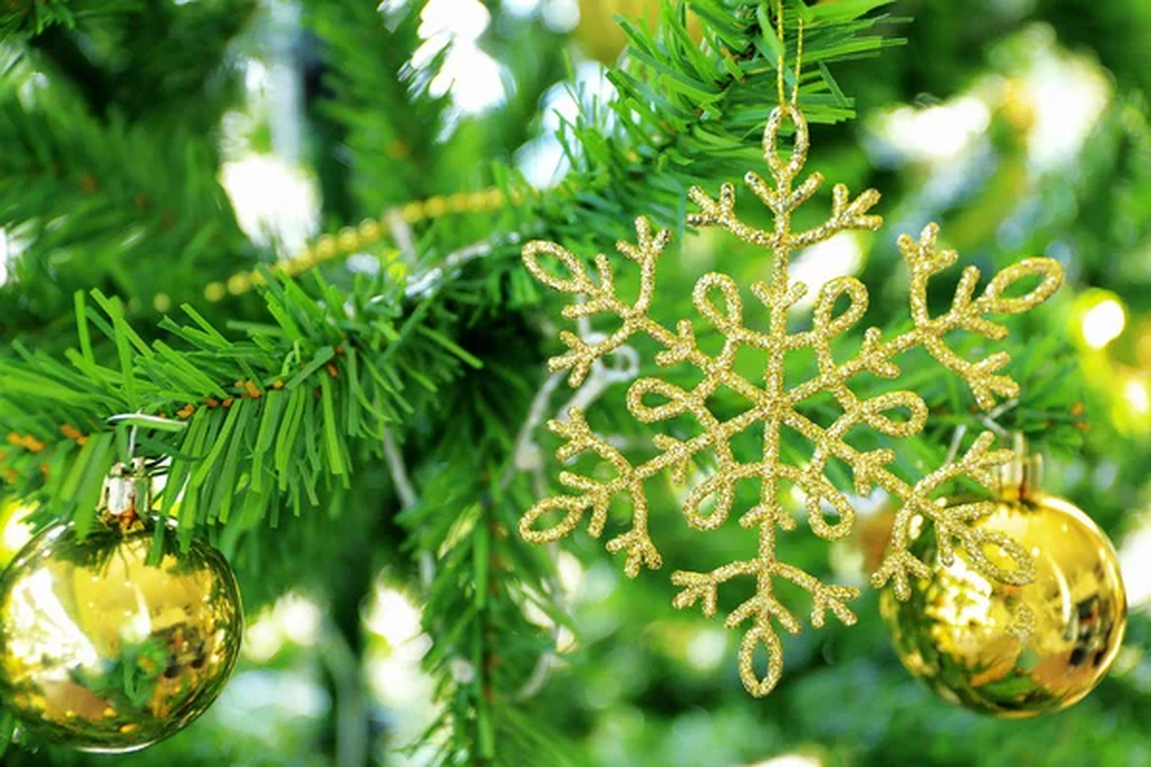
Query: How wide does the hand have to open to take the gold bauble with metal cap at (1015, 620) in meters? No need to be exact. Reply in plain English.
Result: About 0.05 meters, judging by the image.
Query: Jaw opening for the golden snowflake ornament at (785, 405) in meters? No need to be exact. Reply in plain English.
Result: My estimate is 0.10 meters.
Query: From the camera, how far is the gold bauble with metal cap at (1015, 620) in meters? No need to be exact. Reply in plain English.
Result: Depth: 0.35 meters.
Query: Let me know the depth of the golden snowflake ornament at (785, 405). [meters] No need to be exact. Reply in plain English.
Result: Close to 0.33 meters.
